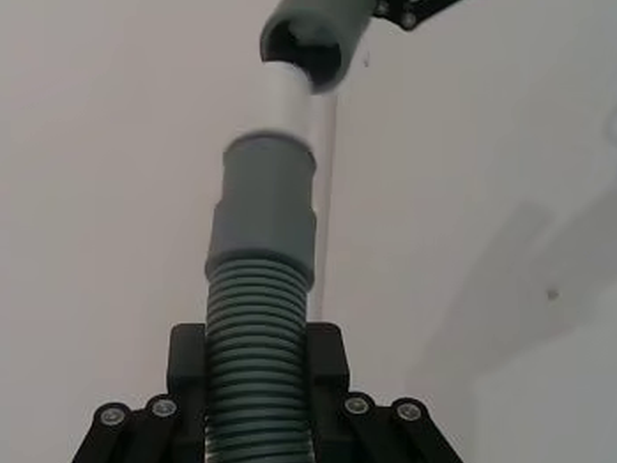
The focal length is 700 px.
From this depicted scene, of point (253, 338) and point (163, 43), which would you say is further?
point (163, 43)

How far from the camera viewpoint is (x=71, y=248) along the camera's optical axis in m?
0.380

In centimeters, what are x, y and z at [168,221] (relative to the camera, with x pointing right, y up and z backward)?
(-8.3, 0.6, -40.8)

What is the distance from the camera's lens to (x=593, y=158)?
0.331 meters

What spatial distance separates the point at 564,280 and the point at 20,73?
323mm

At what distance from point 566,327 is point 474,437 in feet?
0.193

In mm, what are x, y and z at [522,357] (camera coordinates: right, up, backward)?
(90, -54, -301)

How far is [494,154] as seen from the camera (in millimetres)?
377

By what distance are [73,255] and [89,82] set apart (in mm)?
114

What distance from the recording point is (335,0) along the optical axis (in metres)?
0.188

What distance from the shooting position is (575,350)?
0.286 meters

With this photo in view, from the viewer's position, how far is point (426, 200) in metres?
0.394

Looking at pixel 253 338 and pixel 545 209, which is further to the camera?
pixel 545 209

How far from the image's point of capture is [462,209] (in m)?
0.371

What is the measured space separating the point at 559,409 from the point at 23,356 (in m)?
0.254

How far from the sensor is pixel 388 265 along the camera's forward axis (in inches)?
15.27

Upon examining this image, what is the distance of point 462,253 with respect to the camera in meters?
0.355

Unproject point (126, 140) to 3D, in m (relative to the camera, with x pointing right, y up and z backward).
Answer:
(-0.111, 0.055, -0.417)

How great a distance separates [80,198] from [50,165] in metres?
0.027

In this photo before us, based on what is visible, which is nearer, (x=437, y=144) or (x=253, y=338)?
(x=253, y=338)

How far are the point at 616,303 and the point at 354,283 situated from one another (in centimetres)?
14.7
